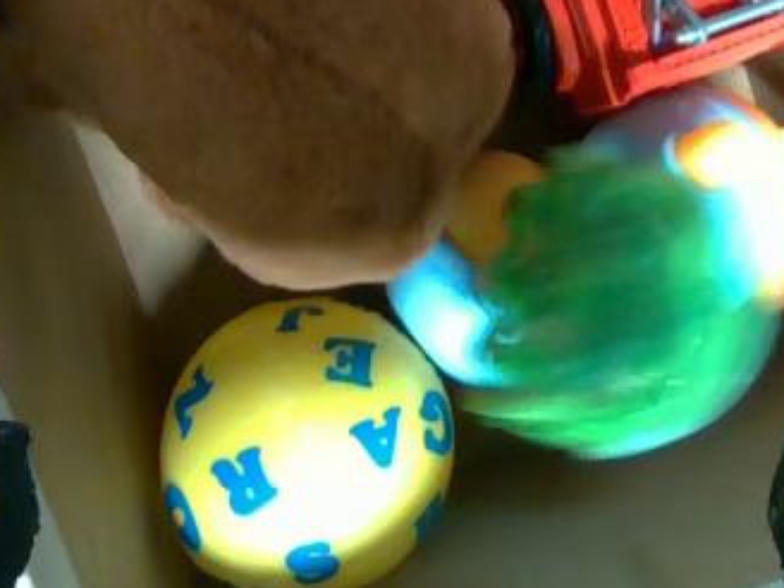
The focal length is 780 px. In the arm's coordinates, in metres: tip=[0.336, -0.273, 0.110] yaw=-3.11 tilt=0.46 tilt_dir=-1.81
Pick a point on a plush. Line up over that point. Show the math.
Plush: pixel (256, 22)
Where the gripper would land: (350, 357)
Error right in the image ≈ -0.017 m
Error up in the image ≈ 0.060 m
Image right, in the arm's axes = (cos(yaw), sin(yaw)) = (cos(-3.11), sin(-3.11)) = (-1.000, -0.032)
Image up, in the arm's axes = (-sin(yaw), cos(yaw)) = (0.032, -1.000)
Move = error right × image right + error up × image up = -0.017 × (-1.000, -0.032) + 0.060 × (0.032, -1.000) = (0.019, -0.059) m
New position = tip + move = (0.336, -0.273) + (0.019, -0.059) = (0.355, -0.332) m
Length of the move = √(0.019² + (-0.059)²) = 0.062 m
Lined up before the move (within 0.02 m)? 0.062 ≥ 0.02, so no
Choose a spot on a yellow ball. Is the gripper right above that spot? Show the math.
Yellow ball: pixel (309, 438)
Where the gripper would land: (350, 357)
Error right in the image ≈ -0.008 m
Error up in the image ≈ -0.014 m
Image right, in the arm's axes = (cos(yaw), sin(yaw)) = (cos(-3.11), sin(-3.11)) = (-1.000, -0.032)
Image up, in the arm's axes = (-sin(yaw), cos(yaw)) = (0.032, -1.000)
Move = error right × image right + error up × image up = -0.008 × (-1.000, -0.032) + (-0.014) × (0.032, -1.000) = (0.008, 0.014) m
New position = tip + move = (0.336, -0.273) + (0.008, 0.014) = (0.344, -0.259) m
Length of the move = √(0.008² + 0.014²) = 0.016 m
Lined up (within 0.02 m)? 0.016 < 0.02, so yes
